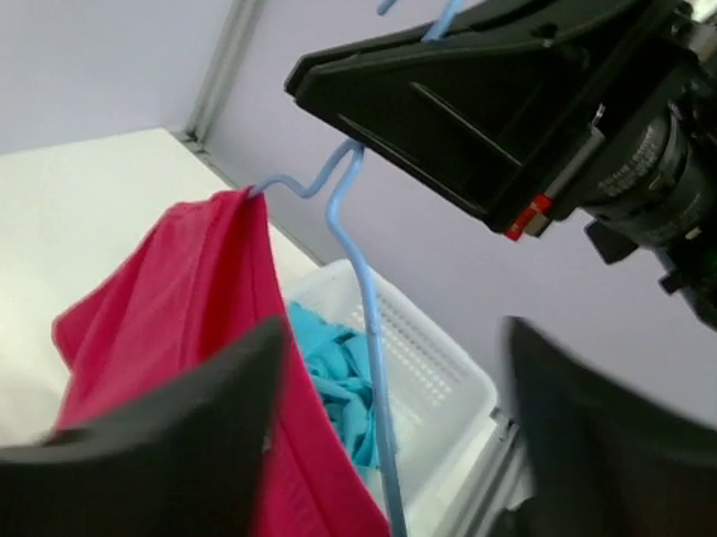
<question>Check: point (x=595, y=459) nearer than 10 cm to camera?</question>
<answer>Yep</answer>
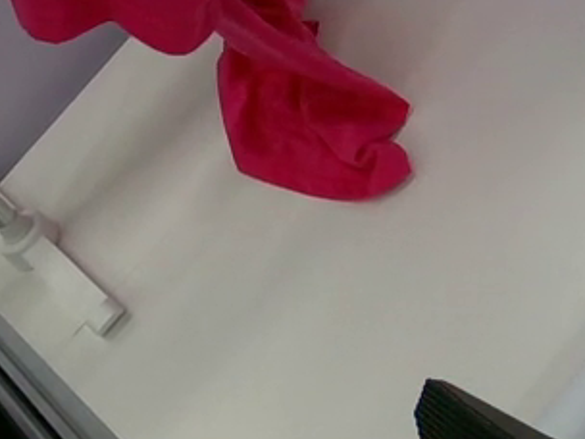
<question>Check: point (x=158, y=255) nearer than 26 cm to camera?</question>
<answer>Nope</answer>
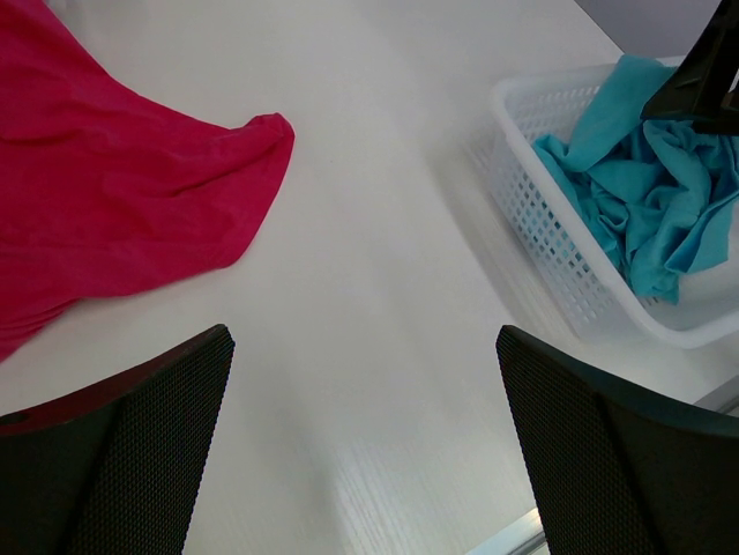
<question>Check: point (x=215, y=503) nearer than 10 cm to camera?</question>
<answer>Nope</answer>
